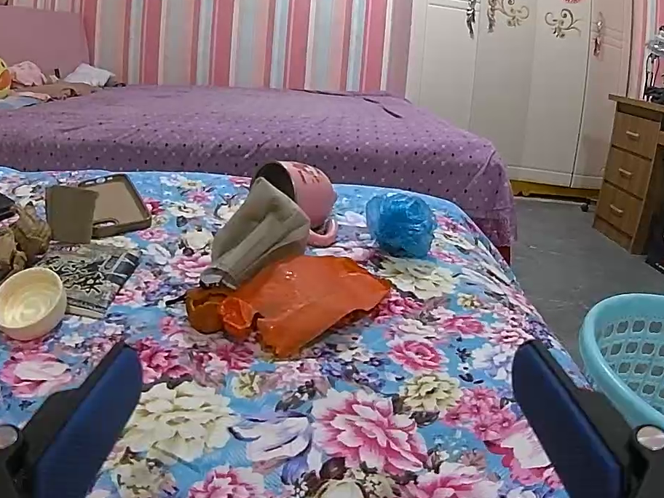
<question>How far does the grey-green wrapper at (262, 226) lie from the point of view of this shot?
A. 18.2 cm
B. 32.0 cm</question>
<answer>B</answer>
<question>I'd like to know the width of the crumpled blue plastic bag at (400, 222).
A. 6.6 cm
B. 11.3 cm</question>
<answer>A</answer>
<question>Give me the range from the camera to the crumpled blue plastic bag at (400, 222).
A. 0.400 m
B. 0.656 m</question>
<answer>A</answer>
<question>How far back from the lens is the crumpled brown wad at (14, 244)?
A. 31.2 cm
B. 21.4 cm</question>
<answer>A</answer>
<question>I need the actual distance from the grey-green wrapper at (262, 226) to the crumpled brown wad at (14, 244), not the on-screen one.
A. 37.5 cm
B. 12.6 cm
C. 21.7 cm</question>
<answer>C</answer>
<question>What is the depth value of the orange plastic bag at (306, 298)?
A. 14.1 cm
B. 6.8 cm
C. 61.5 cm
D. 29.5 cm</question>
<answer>D</answer>
